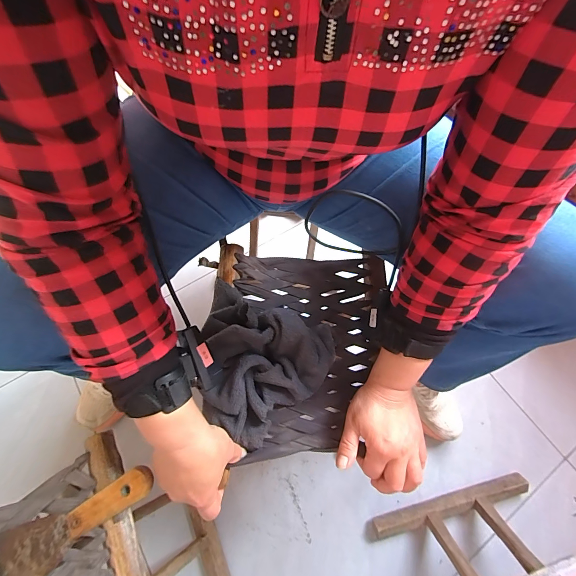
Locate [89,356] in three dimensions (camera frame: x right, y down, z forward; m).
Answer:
(-0.158, 0.055, 0.243)

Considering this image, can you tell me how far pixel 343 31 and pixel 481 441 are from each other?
783 mm

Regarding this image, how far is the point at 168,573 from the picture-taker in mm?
488

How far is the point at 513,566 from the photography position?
0.575 meters

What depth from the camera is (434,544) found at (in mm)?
591

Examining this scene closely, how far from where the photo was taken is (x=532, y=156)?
0.196 metres

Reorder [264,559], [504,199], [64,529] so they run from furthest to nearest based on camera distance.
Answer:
1. [264,559]
2. [64,529]
3. [504,199]

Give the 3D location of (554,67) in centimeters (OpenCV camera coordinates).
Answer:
(13.9, -11.5, 15.9)

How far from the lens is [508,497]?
593mm

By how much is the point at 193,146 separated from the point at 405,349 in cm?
32.9

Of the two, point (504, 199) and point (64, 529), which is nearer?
point (504, 199)

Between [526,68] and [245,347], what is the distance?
1.142 feet

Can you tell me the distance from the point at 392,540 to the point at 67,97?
784 millimetres

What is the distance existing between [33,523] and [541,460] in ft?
2.899

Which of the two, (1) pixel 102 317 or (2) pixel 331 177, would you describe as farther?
(2) pixel 331 177

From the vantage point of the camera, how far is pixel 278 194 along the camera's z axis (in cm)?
37.2

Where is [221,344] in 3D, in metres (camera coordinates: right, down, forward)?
(-0.084, 0.071, 0.383)

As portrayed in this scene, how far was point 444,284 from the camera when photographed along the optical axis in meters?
0.284

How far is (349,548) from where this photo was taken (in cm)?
58.0

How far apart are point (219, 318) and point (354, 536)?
523 millimetres

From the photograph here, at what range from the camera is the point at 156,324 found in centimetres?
26.5

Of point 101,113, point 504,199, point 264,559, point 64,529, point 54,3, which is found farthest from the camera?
point 264,559

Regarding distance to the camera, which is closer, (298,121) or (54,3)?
(54,3)
